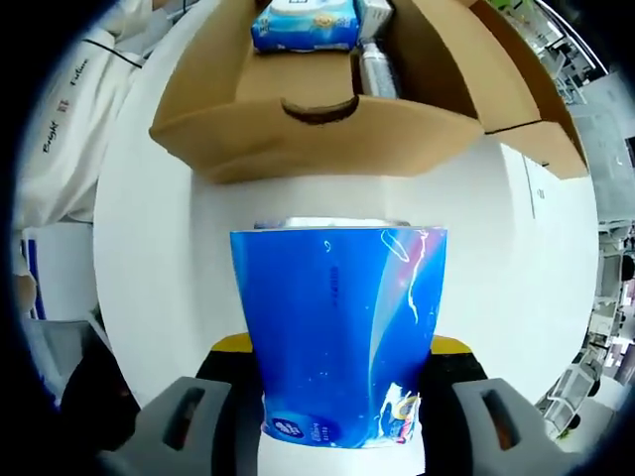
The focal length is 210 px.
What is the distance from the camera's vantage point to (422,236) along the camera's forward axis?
0.07 m

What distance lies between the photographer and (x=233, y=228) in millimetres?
147

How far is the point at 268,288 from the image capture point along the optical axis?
78 mm

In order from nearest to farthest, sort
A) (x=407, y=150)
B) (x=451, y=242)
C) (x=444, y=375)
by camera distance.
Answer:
1. (x=444, y=375)
2. (x=407, y=150)
3. (x=451, y=242)

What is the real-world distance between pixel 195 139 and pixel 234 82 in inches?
5.00

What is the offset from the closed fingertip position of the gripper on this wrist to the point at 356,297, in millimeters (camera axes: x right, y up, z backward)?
(-2, 35, 52)

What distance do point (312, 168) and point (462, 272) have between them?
0.16 meters

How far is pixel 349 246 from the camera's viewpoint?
0.08m

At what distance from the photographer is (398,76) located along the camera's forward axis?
0.13 metres

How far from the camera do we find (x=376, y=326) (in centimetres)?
7.4

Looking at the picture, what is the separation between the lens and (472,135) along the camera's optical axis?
0.08 metres

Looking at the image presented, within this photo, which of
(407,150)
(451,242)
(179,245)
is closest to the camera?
(407,150)

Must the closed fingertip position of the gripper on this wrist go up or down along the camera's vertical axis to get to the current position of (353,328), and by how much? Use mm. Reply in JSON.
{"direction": "up", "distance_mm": 22}

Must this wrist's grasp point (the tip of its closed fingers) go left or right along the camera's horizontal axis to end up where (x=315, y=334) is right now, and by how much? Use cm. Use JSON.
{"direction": "left", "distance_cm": 1.8}

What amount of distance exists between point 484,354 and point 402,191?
0.688 ft

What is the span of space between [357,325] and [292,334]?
0.03 metres

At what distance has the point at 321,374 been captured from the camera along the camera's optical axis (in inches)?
2.89

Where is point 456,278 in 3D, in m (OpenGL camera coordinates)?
(0.112, -0.034, -0.164)

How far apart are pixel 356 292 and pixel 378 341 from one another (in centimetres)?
2.2

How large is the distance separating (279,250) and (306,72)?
0.586ft

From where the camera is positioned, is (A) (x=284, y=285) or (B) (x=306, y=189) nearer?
(A) (x=284, y=285)

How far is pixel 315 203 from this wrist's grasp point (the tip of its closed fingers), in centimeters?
9.0

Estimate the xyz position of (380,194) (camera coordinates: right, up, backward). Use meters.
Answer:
(0.037, 0.036, -0.158)

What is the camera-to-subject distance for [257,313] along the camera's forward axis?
0.251 feet

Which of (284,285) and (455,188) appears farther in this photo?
(455,188)

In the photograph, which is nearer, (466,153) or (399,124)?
(399,124)

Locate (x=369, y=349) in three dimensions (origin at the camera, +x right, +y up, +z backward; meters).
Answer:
(0.014, -0.042, -0.073)
